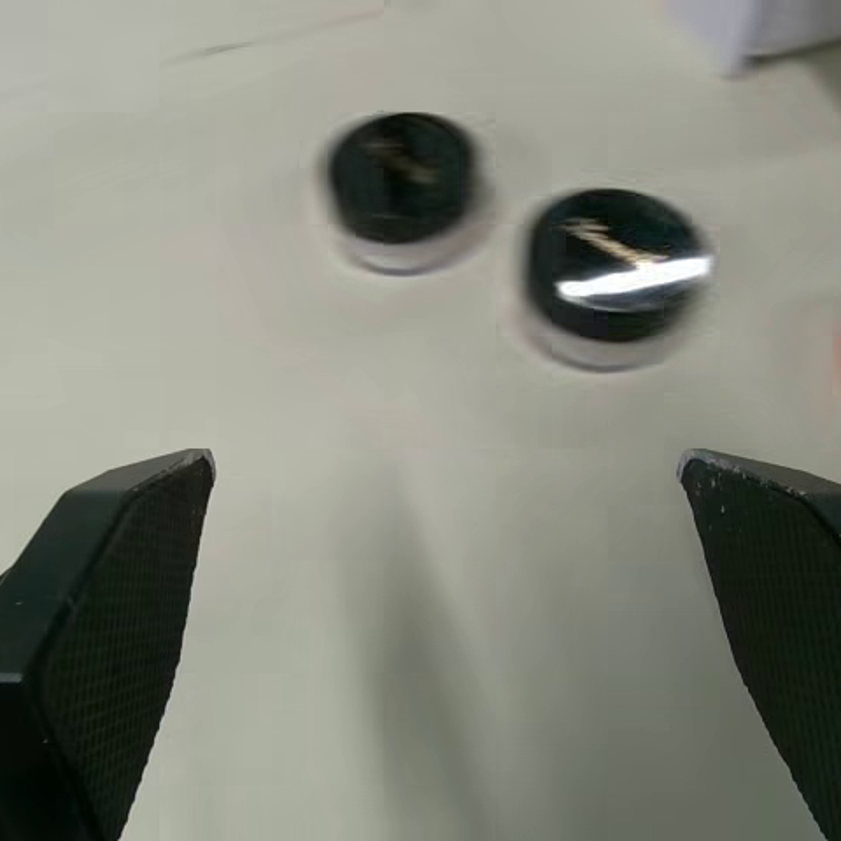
1. How wide does the hand have to open to take the black-lidded compact at (619, 263)? Round it. Reply in plain English.
Somewhere near 5cm.
2. How far off is the black-lidded compact at (619, 263) from whoever took this picture? Round it. Reply in plain English.
19cm from the camera.
